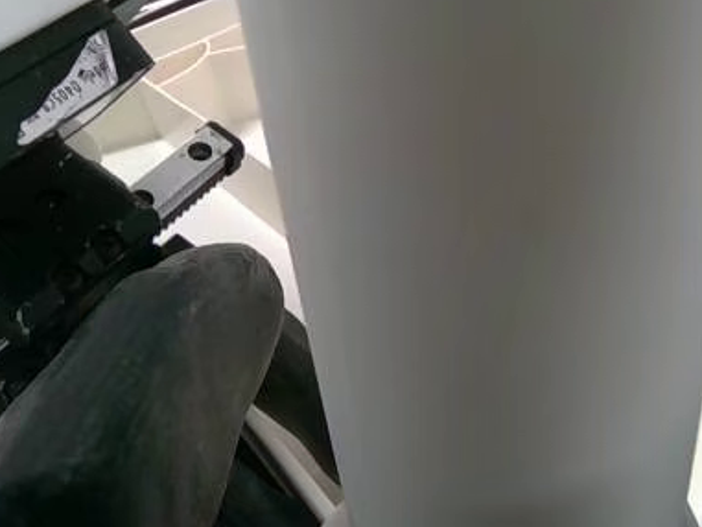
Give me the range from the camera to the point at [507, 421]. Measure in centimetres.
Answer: About 6.4 cm
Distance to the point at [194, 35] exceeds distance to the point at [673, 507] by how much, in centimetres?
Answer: About 32.2 cm
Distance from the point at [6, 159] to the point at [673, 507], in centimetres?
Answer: About 10.6 cm
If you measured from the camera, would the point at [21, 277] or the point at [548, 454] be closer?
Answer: The point at [548, 454]
